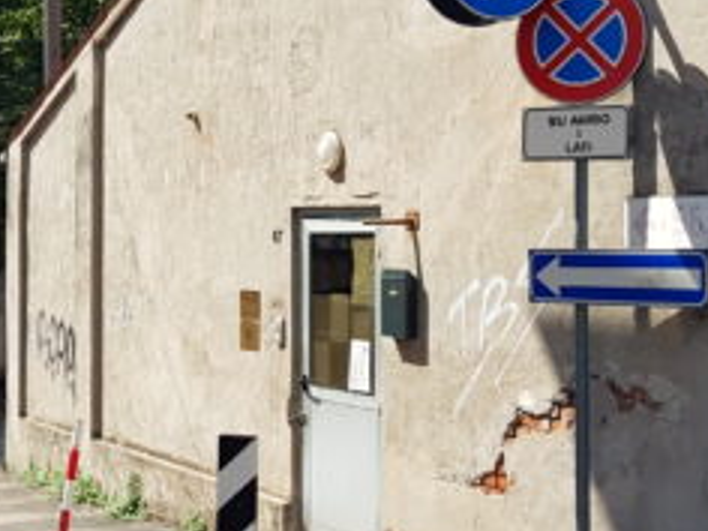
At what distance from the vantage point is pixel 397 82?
9.73 metres

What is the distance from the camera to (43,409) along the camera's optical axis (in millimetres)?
15560

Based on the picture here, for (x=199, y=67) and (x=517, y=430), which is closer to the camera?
(x=517, y=430)

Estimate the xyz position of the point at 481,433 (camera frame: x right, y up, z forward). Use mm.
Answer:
(704, -948, 9023)

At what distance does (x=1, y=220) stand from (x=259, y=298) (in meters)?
14.8

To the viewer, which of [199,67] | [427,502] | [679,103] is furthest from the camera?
[199,67]

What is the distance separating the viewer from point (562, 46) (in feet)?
26.5

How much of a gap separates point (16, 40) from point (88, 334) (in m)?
11.4

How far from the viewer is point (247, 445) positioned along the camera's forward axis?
8.73m

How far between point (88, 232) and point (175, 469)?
2.92 m

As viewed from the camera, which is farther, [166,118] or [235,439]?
[166,118]

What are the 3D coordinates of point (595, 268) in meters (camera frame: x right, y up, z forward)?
(1.13, -0.01, 7.72)

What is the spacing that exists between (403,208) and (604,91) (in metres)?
2.07

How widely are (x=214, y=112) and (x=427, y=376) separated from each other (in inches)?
138

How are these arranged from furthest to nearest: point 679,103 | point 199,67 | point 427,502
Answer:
1. point 199,67
2. point 427,502
3. point 679,103

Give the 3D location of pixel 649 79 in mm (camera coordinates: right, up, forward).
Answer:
(1411, 903, 7876)

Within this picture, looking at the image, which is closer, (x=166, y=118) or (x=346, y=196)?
(x=346, y=196)

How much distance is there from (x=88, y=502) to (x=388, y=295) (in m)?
5.31

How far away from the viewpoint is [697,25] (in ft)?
24.9

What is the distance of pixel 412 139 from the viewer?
958cm

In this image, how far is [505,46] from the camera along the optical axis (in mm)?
8777

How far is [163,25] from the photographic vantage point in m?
13.0

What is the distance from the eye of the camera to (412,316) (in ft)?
31.2
